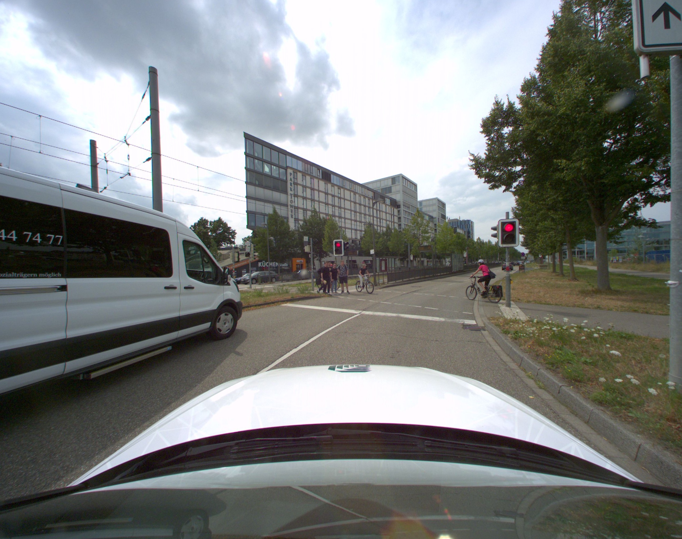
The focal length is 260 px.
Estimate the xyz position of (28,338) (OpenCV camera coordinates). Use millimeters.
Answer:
(-2970, 655, 2389)

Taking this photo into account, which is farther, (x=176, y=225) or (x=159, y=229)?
(x=176, y=225)

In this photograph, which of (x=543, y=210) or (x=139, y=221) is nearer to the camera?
(x=139, y=221)

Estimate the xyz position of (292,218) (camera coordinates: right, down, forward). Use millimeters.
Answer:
(-12583, -11550, 60863)

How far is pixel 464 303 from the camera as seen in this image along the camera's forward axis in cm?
1037

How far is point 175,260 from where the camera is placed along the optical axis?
162 inches

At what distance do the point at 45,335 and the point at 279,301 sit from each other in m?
7.95

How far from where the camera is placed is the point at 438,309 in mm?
8921

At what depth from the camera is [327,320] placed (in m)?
7.18

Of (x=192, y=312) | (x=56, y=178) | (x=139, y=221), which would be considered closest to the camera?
(x=56, y=178)

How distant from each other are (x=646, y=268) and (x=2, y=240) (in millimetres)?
49676

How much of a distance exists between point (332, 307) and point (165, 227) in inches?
242

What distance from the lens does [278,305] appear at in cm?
980

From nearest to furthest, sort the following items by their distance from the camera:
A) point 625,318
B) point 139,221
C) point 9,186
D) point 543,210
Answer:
point 9,186 → point 139,221 → point 625,318 → point 543,210

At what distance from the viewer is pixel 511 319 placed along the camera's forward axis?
21.9 ft

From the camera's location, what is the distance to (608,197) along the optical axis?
37.1 feet

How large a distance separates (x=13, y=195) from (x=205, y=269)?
9.13 ft

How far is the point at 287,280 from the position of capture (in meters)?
28.1

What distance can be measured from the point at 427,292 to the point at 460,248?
3093cm

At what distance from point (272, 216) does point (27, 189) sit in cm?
3996

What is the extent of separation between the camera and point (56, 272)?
2.62 metres

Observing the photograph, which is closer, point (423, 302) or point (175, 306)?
point (175, 306)

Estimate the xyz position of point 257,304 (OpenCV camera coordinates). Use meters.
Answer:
(-3.26, 1.35, 9.46)
